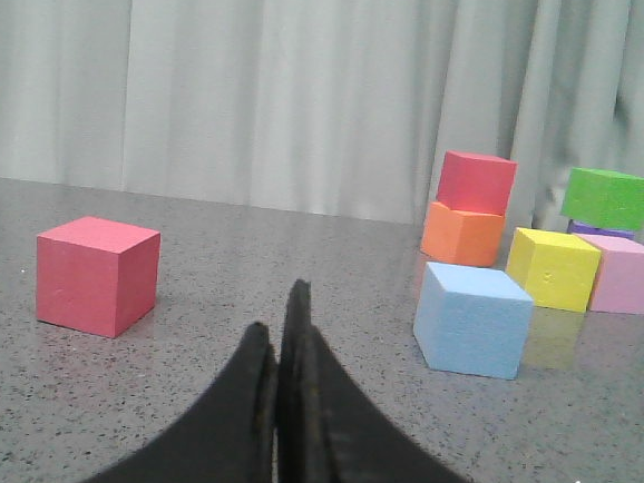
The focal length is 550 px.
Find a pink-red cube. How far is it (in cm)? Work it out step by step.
Position in the image: (98, 264)
Edge pixels: (36, 271), (156, 281)
Size in the image = sqrt((156 - 36)^2 + (281 - 271)^2) = 120 px
Real size: about 8.1 cm
Distance = focal length * real size / size in the image = 550 * 8.1 / 120 = 37.1 cm
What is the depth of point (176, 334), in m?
0.381
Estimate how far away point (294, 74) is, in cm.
74.7
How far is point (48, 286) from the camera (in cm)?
36.6
